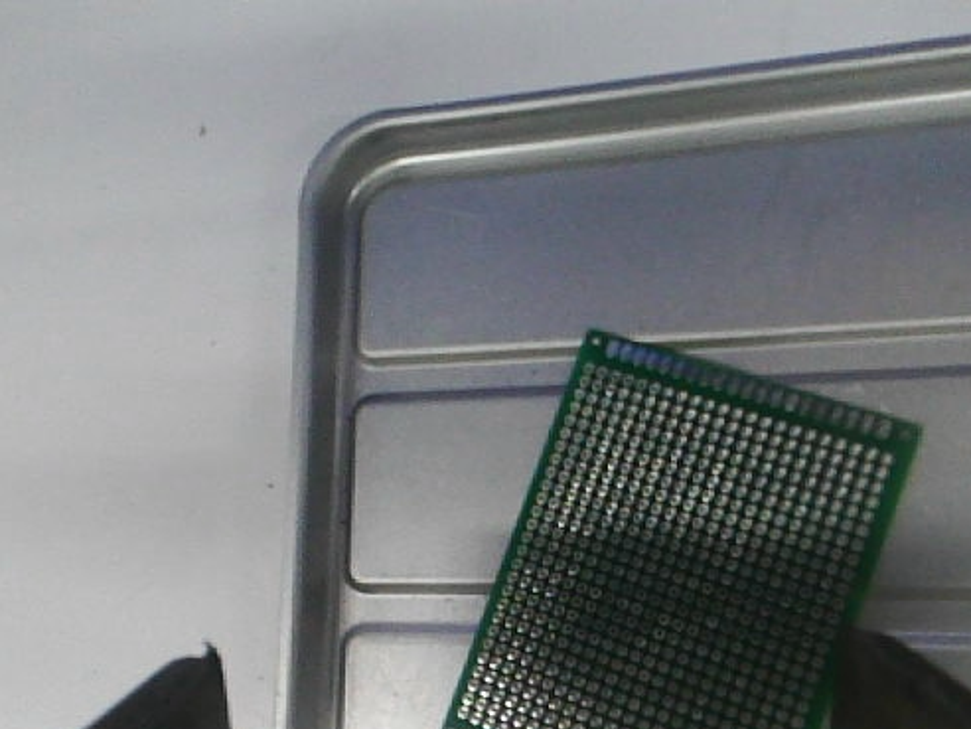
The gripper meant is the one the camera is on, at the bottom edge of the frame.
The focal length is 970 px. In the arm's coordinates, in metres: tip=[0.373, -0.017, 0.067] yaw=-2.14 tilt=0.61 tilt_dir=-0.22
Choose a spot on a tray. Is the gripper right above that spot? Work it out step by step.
Tray: at (900, 232)
Spot straight below the gripper: (609, 699)
Gap right in the image ≈ 0.055 m
Gap up in the image ≈ 0.081 m
Image right, in the arm's axes = (cos(yaw), sin(yaw)) = (cos(-2.14), sin(-2.14)) = (-0.539, -0.842)
Image up, in the arm's axes = (-sin(yaw), cos(yaw)) = (0.842, -0.539)
Move = gap right * image right + gap up * image up = 0.055 * (-0.539, -0.842) + 0.081 * (0.842, -0.539) = (0.039, -0.090) m
New position = tip + move = (0.373, -0.017) + (0.039, -0.090) = (0.412, -0.107) m
Distance to move = sqrt(0.039^2 + (-0.090)^2) = 0.098 m
Lined up (within 0.02 m)? 0.098 >= 0.02, so no
